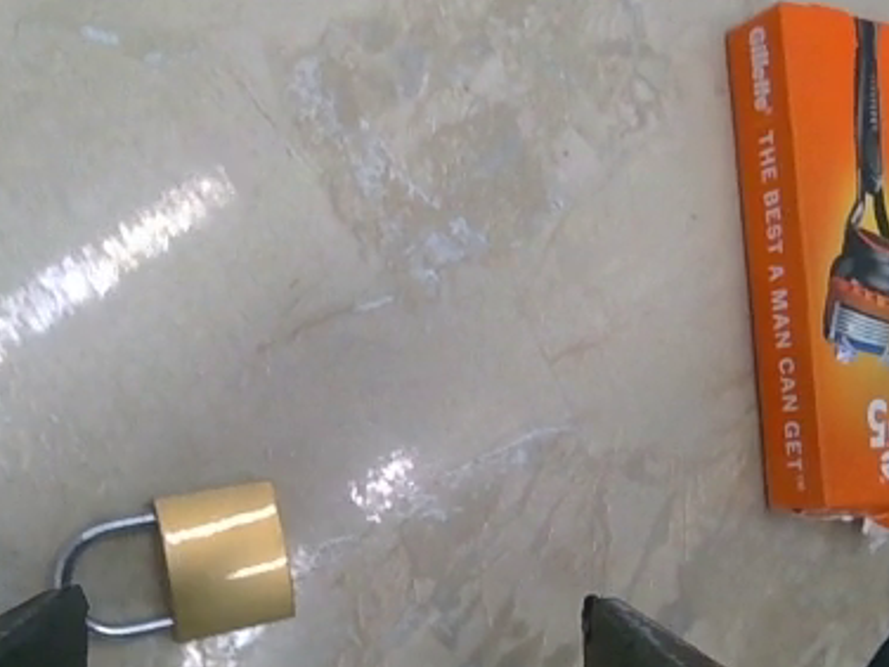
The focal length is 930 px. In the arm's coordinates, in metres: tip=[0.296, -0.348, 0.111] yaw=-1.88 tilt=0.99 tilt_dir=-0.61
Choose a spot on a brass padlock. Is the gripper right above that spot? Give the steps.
Brass padlock: at (221, 561)
Spot straight below the gripper: (199, 591)
Error right in the picture ≈ 0.005 m
Error up in the picture ≈ 0.008 m
Picture right, in the arm's axes = (cos(yaw), sin(yaw)) = (cos(-1.88), sin(-1.88)) = (-0.304, -0.953)
Picture up, in the arm's axes = (-sin(yaw), cos(yaw)) = (0.953, -0.304)
Move = error right × picture right + error up × picture up = 0.005 × (-0.304, -0.953) + 0.008 × (0.953, -0.304) = (0.006, -0.007) m
Target = tip + move = (0.296, -0.348) + (0.006, -0.007) = (0.302, -0.355) m
Distance to move = √(0.006² + (-0.007)²) = 0.009 m
Lined up (within 0.02 m)? 0.009 < 0.02, so yes
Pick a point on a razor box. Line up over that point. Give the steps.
Razor box: at (859, 268)
Spot straight below the gripper: (199, 591)
Error right in the picture ≈ 0.232 m
Error up in the picture ≈ 0.110 m
Picture right, in the arm's axes = (cos(yaw), sin(yaw)) = (cos(-1.88), sin(-1.88)) = (-0.304, -0.953)
Picture up, in the arm's axes = (-sin(yaw), cos(yaw)) = (0.953, -0.304)
Move = error right × picture right + error up × picture up = 0.232 × (-0.304, -0.953) + 0.110 × (0.953, -0.304) = (0.034, -0.255) m
Target = tip + move = (0.296, -0.348) + (0.034, -0.255) = (0.330, -0.603) m
Distance to move = √(0.034² + (-0.255)²) = 0.257 m
Lined up before moving (within 0.02 m)? 0.257 ≥ 0.02, so no
